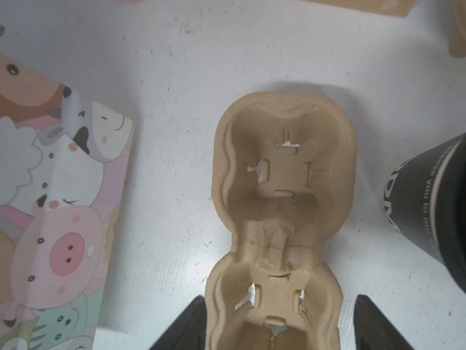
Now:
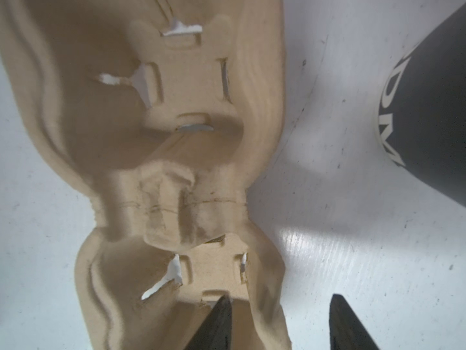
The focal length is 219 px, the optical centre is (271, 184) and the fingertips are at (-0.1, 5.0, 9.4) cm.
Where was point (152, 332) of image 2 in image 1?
[232, 339]
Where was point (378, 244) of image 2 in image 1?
[390, 290]
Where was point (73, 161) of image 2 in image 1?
[229, 212]
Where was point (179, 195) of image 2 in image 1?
[285, 240]
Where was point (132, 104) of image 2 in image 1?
[253, 181]
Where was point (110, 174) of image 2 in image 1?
[243, 221]
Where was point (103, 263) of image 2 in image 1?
[224, 277]
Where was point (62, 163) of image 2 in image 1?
[225, 213]
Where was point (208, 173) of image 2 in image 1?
[300, 229]
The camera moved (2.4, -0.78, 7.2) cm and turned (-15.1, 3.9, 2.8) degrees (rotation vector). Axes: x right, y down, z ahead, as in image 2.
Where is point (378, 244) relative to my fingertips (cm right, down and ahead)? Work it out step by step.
Same point in image 1: (390, 290)
Lens distortion: small, but non-square pixels can throw off triangulation
Depth by eye: about 13.9 cm
Right of the camera: about 6.7 cm
Down from the camera: about 3.6 cm
Offset = (right, down, depth) - fingertips = (6.7, 3.6, 13.9) - (-0.1, 5.0, 9.4) = (6.8, -1.4, 4.5) cm
If I closed now, would that point be between the fingertips? no
